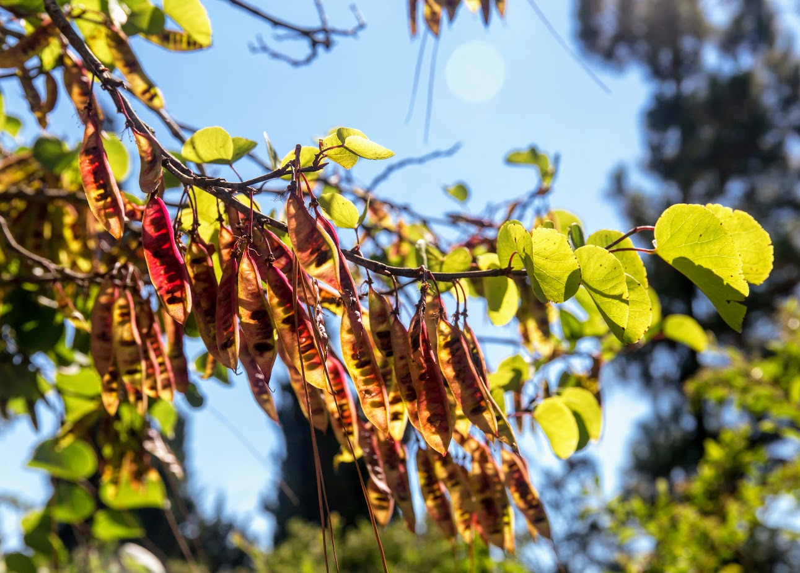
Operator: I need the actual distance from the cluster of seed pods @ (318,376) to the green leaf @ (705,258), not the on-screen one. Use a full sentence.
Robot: Between the cluster of seed pods @ (318,376) and the green leaf @ (705,258), the distance is 242 millimetres.
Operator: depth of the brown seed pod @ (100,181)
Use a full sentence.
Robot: The camera sees the brown seed pod @ (100,181) at a depth of 558 millimetres.
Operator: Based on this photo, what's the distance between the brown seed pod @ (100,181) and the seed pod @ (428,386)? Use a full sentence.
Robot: The vector from the brown seed pod @ (100,181) to the seed pod @ (428,386) has a length of 233 millimetres.
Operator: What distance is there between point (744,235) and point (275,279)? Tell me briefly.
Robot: As the crow flies, point (744,235) to point (275,279) is 303 millimetres.
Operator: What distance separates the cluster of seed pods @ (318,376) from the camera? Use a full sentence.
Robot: The depth of the cluster of seed pods @ (318,376) is 518 millimetres.
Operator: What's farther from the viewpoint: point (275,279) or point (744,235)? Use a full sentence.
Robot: Of point (275,279) and point (744,235), the more remote from the camera is point (744,235).
